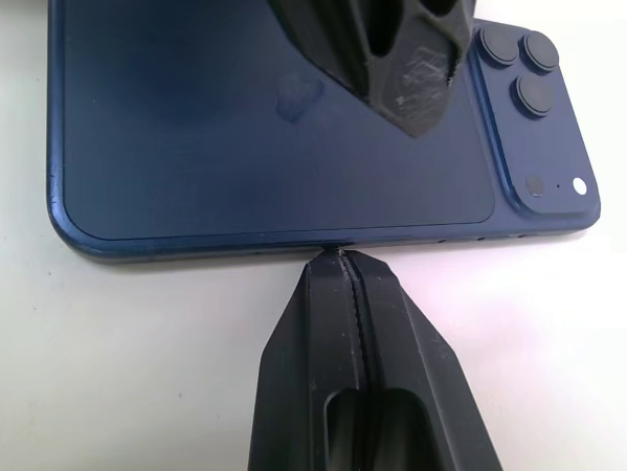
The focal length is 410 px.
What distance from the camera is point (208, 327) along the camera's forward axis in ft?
0.299

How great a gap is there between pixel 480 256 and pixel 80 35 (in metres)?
0.123

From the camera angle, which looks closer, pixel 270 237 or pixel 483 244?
pixel 270 237

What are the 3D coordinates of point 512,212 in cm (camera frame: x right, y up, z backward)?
(5.9, 0.7, -12.4)

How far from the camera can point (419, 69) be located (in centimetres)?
6.7

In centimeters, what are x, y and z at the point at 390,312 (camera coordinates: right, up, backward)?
(1.3, -1.3, -6.8)

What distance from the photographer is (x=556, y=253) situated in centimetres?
14.1

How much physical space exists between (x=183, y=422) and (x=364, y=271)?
50mm

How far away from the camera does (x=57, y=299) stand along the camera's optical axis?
8.4 cm

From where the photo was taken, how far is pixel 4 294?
82 mm

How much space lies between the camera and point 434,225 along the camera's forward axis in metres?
0.109

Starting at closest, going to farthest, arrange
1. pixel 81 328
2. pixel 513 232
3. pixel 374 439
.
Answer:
pixel 374 439, pixel 81 328, pixel 513 232

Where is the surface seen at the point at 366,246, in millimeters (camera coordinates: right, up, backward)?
(13, -3, -102)

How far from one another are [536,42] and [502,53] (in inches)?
0.76

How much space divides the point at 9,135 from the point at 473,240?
0.406 ft

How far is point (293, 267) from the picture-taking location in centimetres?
9.6

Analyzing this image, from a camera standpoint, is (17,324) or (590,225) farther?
(590,225)

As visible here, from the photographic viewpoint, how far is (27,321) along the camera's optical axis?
8.2cm

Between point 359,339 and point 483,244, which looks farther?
point 483,244

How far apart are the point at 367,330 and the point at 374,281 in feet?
0.041

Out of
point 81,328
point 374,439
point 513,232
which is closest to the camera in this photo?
point 374,439

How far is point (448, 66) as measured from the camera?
0.222ft

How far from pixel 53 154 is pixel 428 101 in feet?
0.246
